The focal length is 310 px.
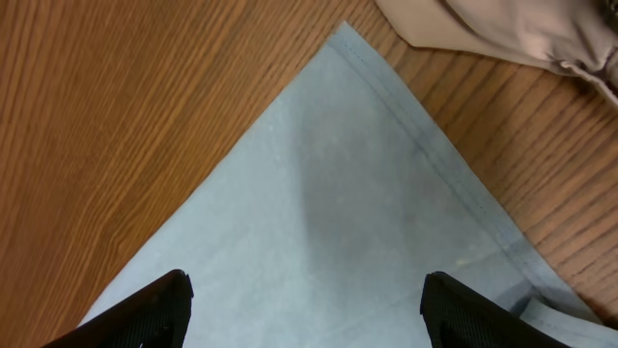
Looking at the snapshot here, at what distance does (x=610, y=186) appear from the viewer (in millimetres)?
161

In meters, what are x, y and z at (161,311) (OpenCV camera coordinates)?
(-0.036, 0.034, 0.077)

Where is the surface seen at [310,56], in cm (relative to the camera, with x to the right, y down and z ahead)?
(0.2, -6.9, 18.6)

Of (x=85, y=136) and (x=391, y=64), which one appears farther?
(x=85, y=136)

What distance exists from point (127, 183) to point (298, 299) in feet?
0.513

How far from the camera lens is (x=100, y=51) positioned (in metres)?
0.222

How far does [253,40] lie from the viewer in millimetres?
193

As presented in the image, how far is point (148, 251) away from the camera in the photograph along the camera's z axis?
24.8cm

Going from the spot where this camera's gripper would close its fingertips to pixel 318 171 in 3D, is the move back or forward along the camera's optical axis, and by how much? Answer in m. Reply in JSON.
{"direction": "forward", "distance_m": 0.105}

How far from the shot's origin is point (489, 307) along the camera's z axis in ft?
0.223

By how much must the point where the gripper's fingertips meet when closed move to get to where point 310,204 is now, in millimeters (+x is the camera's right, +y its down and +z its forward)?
(3, -14, 110)

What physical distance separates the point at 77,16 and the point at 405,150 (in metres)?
0.245

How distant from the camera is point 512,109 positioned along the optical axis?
0.165 m

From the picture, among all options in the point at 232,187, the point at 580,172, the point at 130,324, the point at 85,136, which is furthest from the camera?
the point at 85,136

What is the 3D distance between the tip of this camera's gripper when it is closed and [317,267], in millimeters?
122

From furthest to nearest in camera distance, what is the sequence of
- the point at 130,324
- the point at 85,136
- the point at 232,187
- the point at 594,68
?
1. the point at 85,136
2. the point at 232,187
3. the point at 594,68
4. the point at 130,324

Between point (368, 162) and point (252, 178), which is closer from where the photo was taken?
point (368, 162)

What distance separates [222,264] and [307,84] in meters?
0.143

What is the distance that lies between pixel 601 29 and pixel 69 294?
39.7 cm

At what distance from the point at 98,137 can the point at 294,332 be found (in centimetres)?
20.8

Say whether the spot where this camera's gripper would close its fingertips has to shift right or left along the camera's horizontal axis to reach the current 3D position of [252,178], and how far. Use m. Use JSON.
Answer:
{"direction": "left", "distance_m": 0.036}

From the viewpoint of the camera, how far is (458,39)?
152 millimetres

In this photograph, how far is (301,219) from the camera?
20.9 centimetres

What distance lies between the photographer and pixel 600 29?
11.0cm

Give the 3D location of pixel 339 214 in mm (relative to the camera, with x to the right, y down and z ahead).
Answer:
(21, 26, 201)

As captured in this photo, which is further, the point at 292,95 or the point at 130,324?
the point at 292,95

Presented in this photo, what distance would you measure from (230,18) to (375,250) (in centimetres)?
17.2
